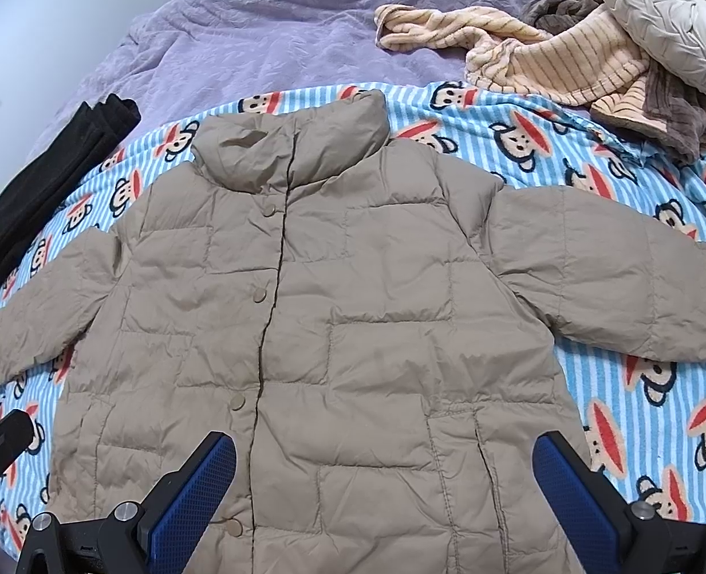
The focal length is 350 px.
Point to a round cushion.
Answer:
[690,36]

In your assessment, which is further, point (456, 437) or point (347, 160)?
point (347, 160)

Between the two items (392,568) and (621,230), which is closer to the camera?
(392,568)

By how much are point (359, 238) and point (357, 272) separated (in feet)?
0.126

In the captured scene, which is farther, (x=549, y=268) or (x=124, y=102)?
(x=124, y=102)

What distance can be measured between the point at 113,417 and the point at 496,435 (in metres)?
0.353

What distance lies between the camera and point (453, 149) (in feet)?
1.306

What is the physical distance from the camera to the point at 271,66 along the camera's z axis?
0.515 m

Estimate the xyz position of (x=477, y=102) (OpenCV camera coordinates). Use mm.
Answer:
(157, -251, 404)

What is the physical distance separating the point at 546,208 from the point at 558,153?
0.325 feet

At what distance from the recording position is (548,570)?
0.562 feet

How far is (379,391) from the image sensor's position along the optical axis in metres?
0.256

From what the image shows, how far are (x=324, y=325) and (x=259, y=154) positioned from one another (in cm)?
21.4

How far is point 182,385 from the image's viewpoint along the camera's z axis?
0.926 feet

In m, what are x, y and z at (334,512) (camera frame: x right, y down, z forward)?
(-0.016, 0.160, 0.215)

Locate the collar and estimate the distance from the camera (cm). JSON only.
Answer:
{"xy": [290, 145], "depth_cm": 37.0}

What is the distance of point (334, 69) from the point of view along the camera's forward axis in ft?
1.695

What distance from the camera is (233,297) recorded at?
331 mm

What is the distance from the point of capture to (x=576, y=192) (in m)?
0.305

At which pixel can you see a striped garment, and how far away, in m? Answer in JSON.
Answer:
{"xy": [564, 71], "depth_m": 0.388}
